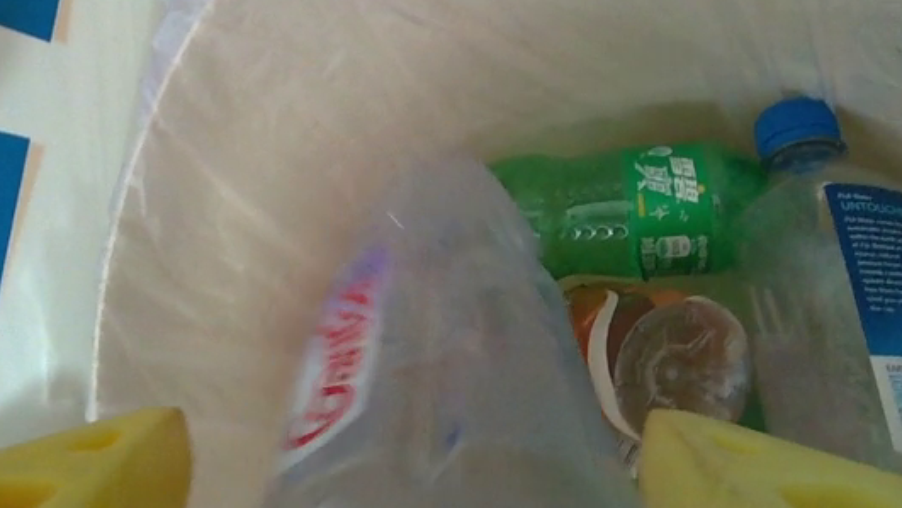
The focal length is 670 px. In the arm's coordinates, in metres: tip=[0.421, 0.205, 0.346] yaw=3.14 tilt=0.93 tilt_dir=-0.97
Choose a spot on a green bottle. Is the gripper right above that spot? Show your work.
Green bottle: pixel (632, 211)
Going straight down, the gripper lands at: (729, 402)
Error right in the image: about -0.034 m
Error up in the image: about 0.077 m
Image right, in the arm's axes = (cos(yaw), sin(yaw)) = (cos(3.14), sin(3.14)) = (-1.000, 0.002)
Image up, in the arm's axes = (-sin(yaw), cos(yaw)) = (-0.002, -1.000)
Move = error right * image right + error up * image up = -0.034 * (-1.000, 0.002) + 0.077 * (-0.002, -1.000) = (0.034, -0.077) m
Target = tip + move = (0.421, 0.205) + (0.034, -0.077) = (0.455, 0.128) m
Distance to move = sqrt(0.034^2 + (-0.077)^2) = 0.084 m
Lined up (within 0.02 m)? 0.084 >= 0.02, so no
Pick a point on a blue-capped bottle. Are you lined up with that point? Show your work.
Blue-capped bottle: pixel (870, 304)
Going straight down, the gripper lands at: (729, 402)
Error right in the image: about 0.047 m
Error up in the image: about 0.031 m
Image right, in the arm's axes = (cos(yaw), sin(yaw)) = (cos(3.14), sin(3.14)) = (-1.000, 0.002)
Image up, in the arm's axes = (-sin(yaw), cos(yaw)) = (-0.002, -1.000)
Move = error right * image right + error up * image up = 0.047 * (-1.000, 0.002) + 0.031 * (-0.002, -1.000) = (-0.047, -0.031) m
Target = tip + move = (0.421, 0.205) + (-0.047, -0.031) = (0.374, 0.174) m
Distance to move = sqrt((-0.047)^2 + (-0.031)^2) = 0.056 m
Lined up (within 0.02 m)? 0.056 >= 0.02, so no
